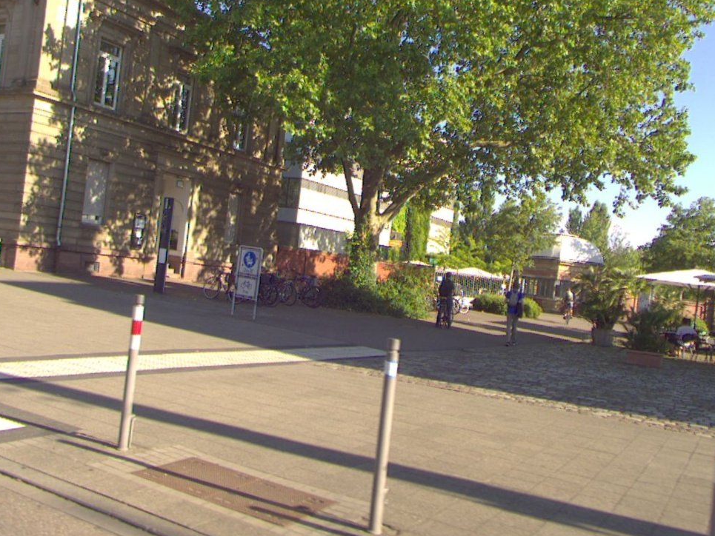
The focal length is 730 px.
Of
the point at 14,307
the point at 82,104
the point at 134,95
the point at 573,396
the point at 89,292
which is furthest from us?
the point at 134,95

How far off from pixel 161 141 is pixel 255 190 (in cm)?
579

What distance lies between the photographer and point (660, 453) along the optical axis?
7.56m

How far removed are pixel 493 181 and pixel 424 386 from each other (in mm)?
27307

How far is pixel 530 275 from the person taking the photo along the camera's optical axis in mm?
49204

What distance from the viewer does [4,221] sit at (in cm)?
2252

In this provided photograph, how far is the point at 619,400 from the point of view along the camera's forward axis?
11099mm

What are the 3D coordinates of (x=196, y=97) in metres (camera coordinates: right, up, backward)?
(-6.27, 6.41, -28.25)

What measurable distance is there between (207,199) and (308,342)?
618 inches

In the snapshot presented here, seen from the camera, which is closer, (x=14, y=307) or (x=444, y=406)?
(x=444, y=406)

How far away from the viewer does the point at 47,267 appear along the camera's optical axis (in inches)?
905

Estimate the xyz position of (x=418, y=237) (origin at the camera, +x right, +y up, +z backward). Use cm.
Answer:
(637, 310, -7741)

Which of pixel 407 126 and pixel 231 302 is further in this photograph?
pixel 231 302

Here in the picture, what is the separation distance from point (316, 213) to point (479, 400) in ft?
170

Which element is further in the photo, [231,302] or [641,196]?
[641,196]

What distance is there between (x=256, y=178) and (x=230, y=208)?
5.98ft

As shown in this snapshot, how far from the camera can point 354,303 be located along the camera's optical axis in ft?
87.5

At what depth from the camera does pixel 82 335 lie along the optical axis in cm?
1135

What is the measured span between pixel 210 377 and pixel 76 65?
17897mm

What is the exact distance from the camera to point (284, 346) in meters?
13.4

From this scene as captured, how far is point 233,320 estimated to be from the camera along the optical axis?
55.6 feet

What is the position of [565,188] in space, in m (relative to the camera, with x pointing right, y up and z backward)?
(8.60, 3.18, -30.65)

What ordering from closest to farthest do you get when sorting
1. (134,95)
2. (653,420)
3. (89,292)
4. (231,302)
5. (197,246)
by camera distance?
(653,420), (89,292), (231,302), (134,95), (197,246)
